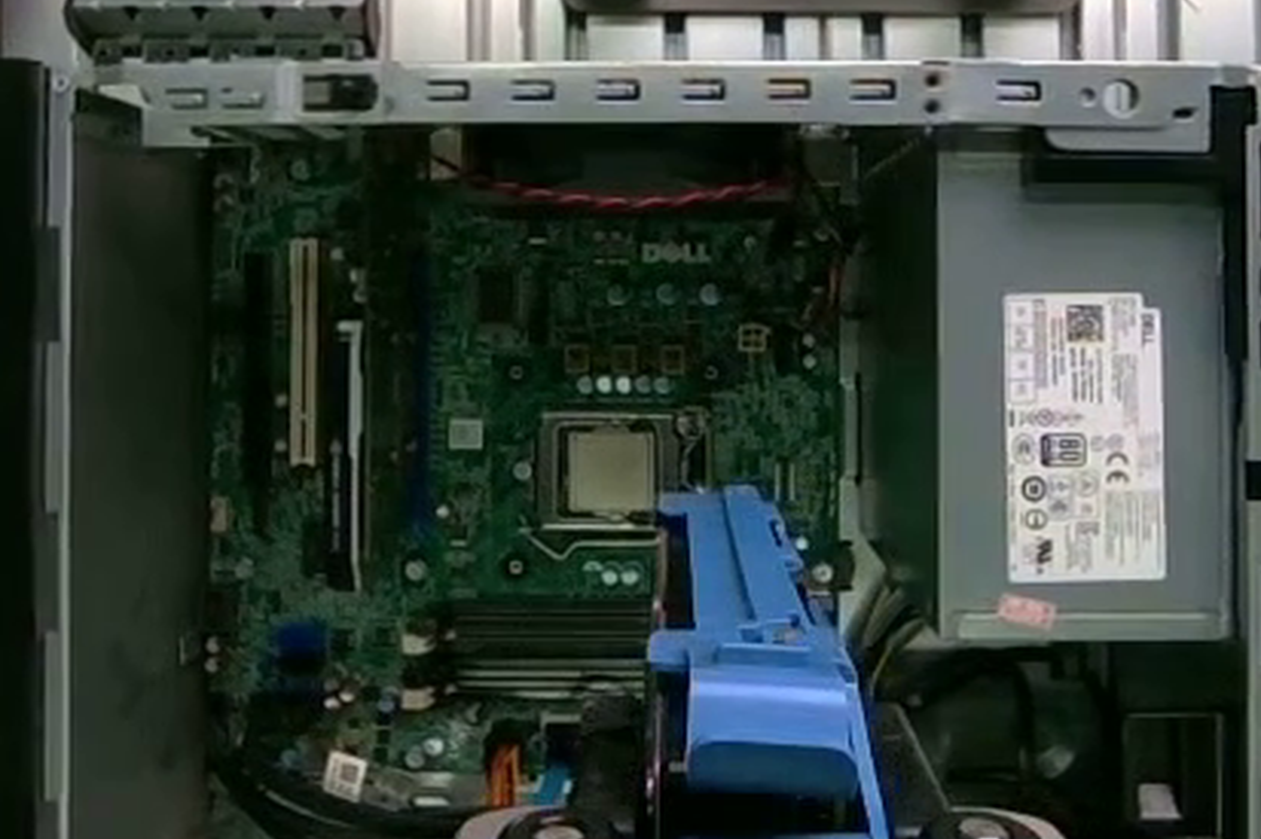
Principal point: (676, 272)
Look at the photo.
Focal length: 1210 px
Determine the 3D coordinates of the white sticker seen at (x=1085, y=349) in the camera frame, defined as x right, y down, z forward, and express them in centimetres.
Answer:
11.0, 2.1, 32.4
